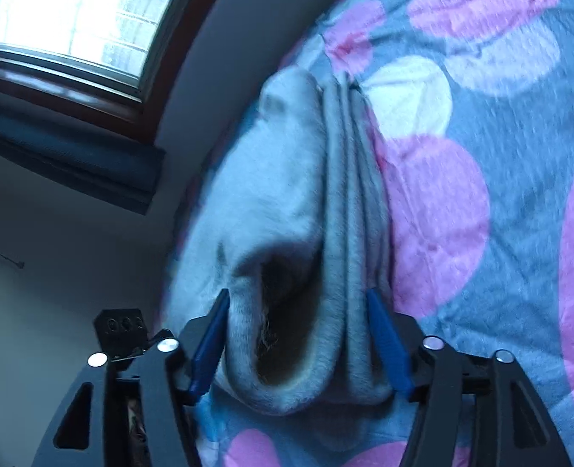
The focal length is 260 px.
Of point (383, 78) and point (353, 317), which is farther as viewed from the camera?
point (383, 78)

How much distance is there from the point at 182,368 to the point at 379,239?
0.115 metres

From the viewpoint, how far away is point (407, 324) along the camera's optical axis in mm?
84

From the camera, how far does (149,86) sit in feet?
2.093

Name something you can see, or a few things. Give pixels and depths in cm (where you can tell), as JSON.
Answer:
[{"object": "window", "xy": [78, 10]}, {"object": "white wall", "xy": [66, 240]}, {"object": "garment", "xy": [342, 206], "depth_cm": 13.9}]

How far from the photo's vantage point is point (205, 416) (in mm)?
262

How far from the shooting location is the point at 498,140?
3.64 inches

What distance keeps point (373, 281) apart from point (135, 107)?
94.1 centimetres

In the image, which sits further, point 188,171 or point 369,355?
point 188,171

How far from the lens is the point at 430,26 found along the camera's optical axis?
0.474 feet

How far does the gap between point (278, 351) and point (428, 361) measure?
8.0 cm

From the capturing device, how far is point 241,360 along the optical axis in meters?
0.101

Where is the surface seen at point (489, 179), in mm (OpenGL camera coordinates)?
(96, 25, -95)

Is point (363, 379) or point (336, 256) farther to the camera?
point (336, 256)

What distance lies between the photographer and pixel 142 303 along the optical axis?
121.8 cm

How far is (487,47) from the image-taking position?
9.8cm

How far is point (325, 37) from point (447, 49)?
28.3 centimetres

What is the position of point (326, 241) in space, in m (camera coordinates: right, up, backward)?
(0.020, -0.004, -0.129)
